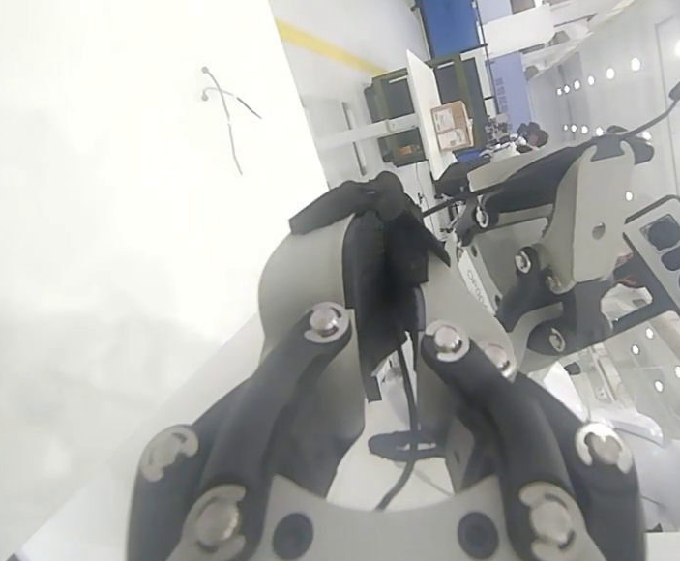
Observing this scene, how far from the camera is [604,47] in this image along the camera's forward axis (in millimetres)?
5401

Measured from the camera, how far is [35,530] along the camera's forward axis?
0.747 feet

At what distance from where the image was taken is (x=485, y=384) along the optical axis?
81 mm

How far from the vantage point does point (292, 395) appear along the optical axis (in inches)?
3.33

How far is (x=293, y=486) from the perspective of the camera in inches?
2.97

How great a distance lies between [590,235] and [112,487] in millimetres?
679

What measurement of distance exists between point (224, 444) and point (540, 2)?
7.249 m

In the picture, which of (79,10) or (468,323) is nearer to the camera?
(468,323)

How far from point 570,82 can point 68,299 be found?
23.342 ft

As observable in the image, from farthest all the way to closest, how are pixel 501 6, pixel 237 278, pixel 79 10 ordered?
pixel 501 6
pixel 237 278
pixel 79 10

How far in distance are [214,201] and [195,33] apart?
0.512 feet

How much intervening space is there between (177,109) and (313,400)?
327 mm

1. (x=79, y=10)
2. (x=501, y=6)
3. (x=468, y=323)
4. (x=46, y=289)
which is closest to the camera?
(x=468, y=323)

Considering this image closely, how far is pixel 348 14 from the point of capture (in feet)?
10.071

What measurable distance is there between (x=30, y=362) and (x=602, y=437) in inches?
9.76

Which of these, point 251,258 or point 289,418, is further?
point 251,258

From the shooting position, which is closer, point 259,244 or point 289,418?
point 289,418

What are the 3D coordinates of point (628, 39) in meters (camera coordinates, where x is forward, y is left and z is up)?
(5.249, -4.090, 3.426)

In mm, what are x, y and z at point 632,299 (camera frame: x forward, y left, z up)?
(219, -160, -10)

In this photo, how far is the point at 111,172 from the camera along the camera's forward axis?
285 mm

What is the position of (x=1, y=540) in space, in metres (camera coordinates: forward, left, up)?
(0.216, 0.138, -0.105)

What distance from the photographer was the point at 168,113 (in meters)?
0.337

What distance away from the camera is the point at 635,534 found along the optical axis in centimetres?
6.3
